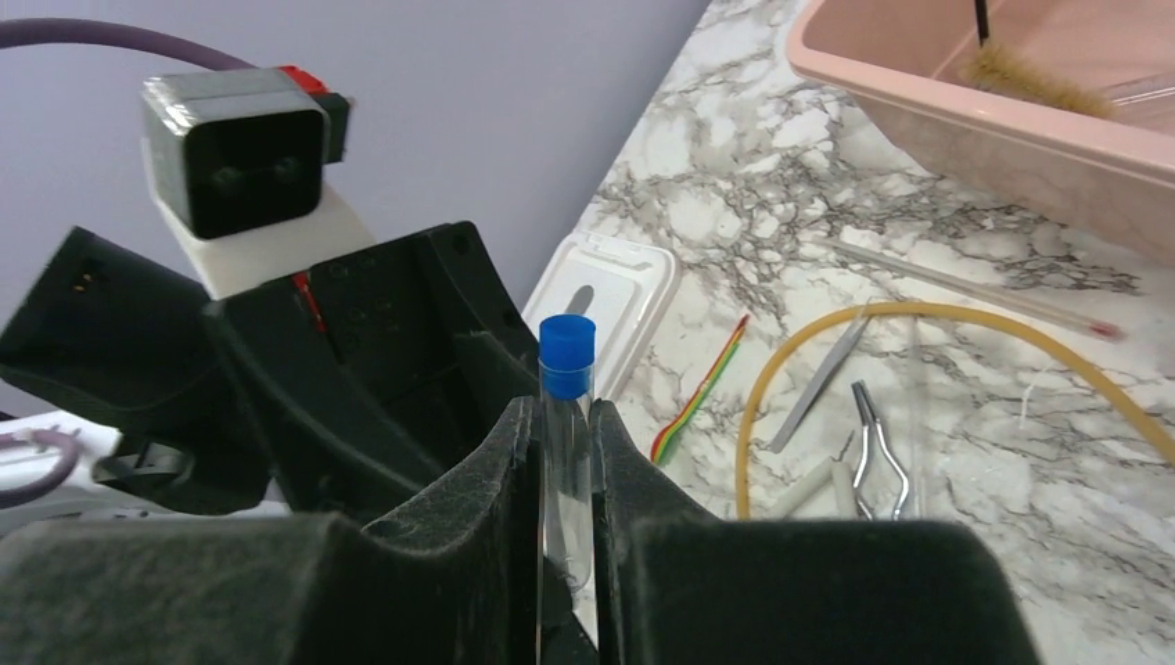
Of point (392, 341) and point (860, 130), point (860, 130) is lower.
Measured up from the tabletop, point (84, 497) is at 34.1 cm.
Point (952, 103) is 14.5 cm above the tabletop.
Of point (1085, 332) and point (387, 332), point (1085, 332) is lower.
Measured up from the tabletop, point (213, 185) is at 36.1 cm.
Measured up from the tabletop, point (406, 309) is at 29.7 cm.
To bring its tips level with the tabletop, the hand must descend 27.5 cm.
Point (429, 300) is 29.1 cm above the tabletop.
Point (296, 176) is 34.4 cm above the tabletop.
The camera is 36.5 cm above the tabletop.
